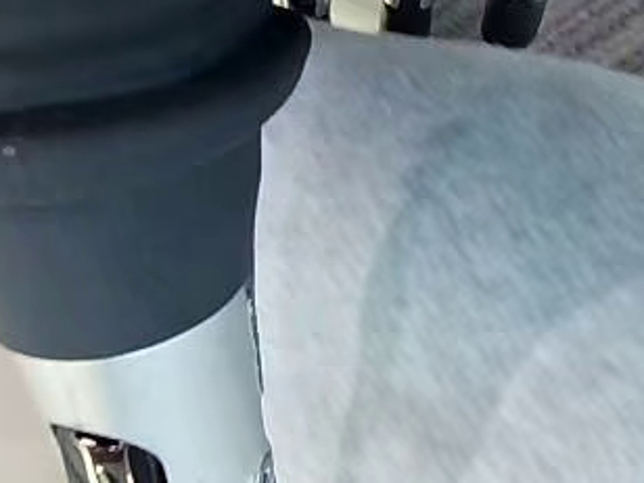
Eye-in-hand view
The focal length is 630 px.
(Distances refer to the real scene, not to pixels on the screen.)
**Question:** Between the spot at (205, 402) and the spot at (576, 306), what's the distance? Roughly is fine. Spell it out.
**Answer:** Six centimetres.

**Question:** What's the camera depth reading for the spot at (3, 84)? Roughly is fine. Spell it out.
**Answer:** Five centimetres.

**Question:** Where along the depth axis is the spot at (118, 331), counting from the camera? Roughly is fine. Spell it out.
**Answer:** Six centimetres.

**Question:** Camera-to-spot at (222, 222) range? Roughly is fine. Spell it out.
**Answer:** Seven centimetres.

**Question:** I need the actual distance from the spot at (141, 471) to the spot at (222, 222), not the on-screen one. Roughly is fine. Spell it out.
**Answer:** Three centimetres.

